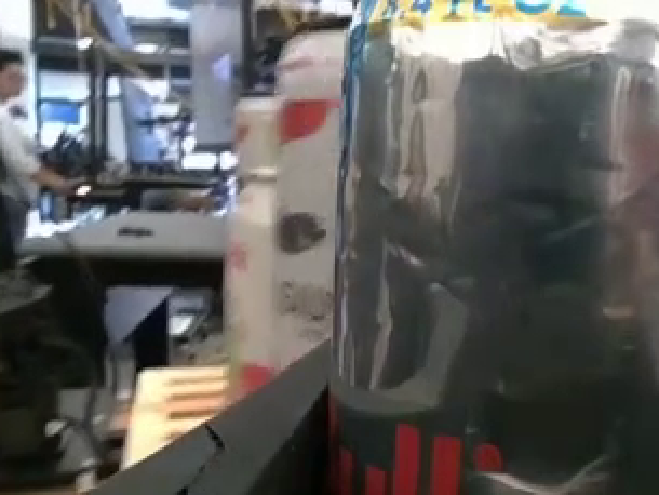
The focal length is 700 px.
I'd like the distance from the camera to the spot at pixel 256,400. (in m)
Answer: 0.083 m from the camera.
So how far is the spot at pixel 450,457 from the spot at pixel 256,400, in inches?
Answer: Around 1.0 in.
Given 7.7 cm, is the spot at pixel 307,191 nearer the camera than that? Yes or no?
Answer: no
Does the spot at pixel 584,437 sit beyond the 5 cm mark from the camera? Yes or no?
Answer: yes
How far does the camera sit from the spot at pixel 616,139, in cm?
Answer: It's 6.2 cm away.
